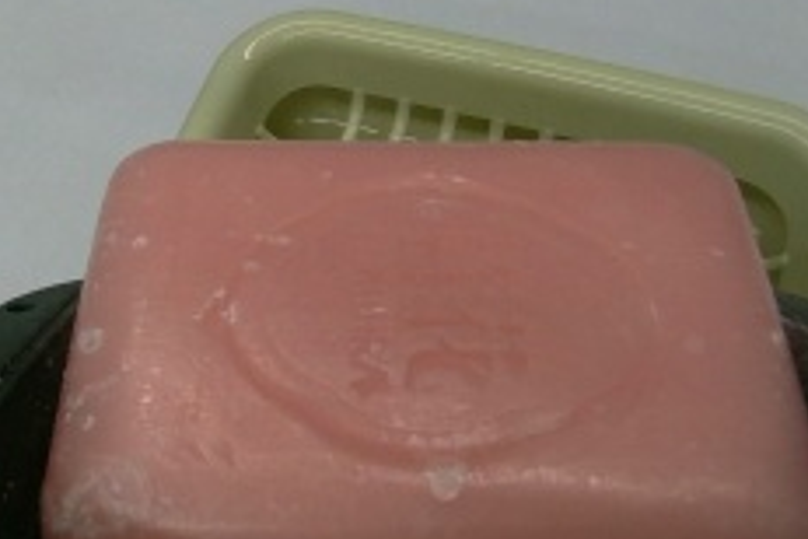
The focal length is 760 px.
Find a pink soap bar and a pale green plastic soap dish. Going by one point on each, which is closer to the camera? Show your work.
Pink soap bar: at (431, 390), depth: about 7.2 cm
Pale green plastic soap dish: at (323, 78), depth: about 15.9 cm
Compare the depths: 7.2 < 15.9
Closer: pink soap bar
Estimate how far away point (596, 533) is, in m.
0.066
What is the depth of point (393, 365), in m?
0.073
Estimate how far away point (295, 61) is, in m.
0.156
